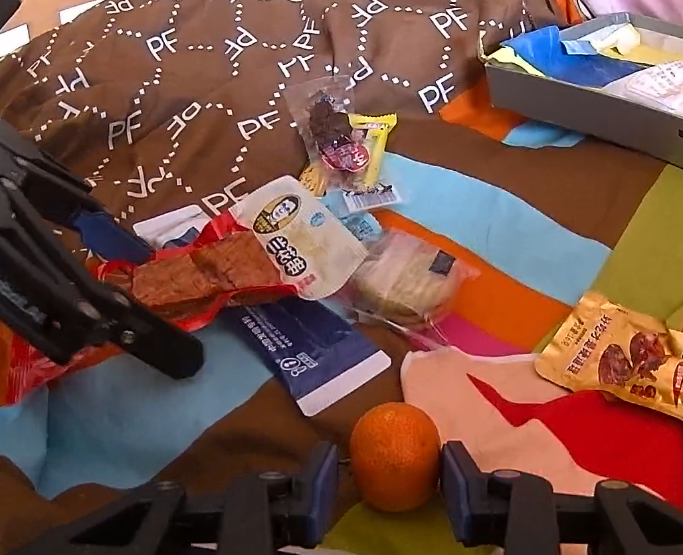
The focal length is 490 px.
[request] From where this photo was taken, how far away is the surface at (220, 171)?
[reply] 321 mm
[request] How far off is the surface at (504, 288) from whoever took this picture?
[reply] 246 mm
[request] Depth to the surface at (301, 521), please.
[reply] 88 mm
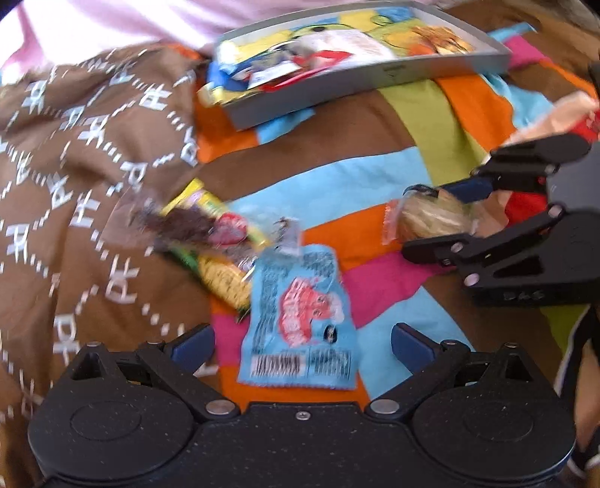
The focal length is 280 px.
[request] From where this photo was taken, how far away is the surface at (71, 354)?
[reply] 120 mm
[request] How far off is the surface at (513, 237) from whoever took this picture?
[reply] 110 mm
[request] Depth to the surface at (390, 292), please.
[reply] 167 mm
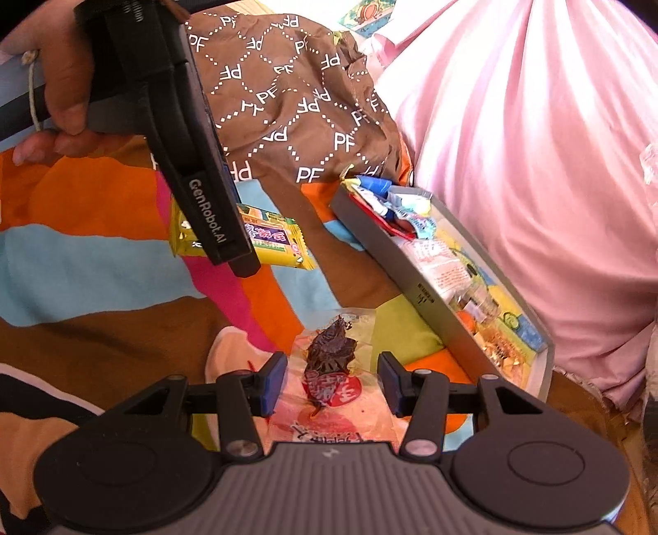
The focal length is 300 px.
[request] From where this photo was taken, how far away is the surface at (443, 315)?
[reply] 285 mm
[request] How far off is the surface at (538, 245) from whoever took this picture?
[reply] 444 mm
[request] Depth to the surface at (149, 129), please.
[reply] 72 mm
